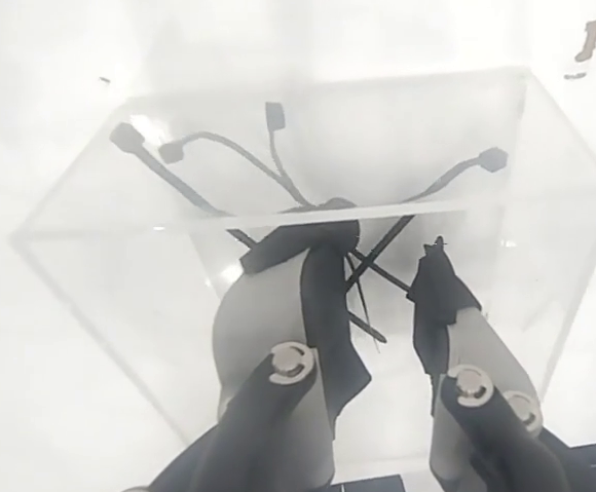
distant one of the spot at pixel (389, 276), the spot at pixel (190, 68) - the spot at pixel (389, 276)
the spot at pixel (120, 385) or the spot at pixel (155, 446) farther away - the spot at pixel (155, 446)
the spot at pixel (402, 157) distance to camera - 112 mm
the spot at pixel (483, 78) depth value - 97 mm
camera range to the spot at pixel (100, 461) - 239 mm
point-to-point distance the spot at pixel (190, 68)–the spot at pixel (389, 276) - 77 mm
